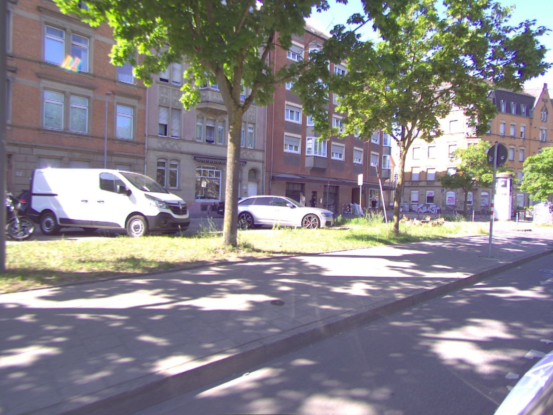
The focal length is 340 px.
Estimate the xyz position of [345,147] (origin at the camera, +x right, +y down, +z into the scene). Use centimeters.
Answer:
(712, -596, 3595)

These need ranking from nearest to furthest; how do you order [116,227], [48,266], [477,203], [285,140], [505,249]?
[48,266]
[116,227]
[505,249]
[285,140]
[477,203]

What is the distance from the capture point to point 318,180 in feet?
102

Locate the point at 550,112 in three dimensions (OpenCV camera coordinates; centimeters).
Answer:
(4362, -1462, 5660)

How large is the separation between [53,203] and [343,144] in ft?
97.7

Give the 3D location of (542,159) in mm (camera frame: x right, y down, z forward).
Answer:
(20841, -3645, 27844)

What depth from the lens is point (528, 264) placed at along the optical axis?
9070 mm

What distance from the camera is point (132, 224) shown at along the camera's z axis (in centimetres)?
947

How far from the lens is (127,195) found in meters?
9.45

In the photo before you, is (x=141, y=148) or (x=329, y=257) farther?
(x=141, y=148)

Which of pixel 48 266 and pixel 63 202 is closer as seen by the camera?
pixel 48 266

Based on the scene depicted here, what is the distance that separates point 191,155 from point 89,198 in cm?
1554

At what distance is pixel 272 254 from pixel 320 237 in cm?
351

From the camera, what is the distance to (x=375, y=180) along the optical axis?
40.9 m

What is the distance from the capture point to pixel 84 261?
569 centimetres

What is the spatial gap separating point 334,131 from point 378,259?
5.84 meters

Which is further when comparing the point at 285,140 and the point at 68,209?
the point at 285,140

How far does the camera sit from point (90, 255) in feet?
21.4

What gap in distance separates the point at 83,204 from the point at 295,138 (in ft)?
77.5

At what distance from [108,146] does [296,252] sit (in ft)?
58.9

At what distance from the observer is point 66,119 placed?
1949 cm

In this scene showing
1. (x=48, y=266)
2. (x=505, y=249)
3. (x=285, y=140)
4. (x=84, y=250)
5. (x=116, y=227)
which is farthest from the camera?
(x=285, y=140)

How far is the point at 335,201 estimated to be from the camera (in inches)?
1441
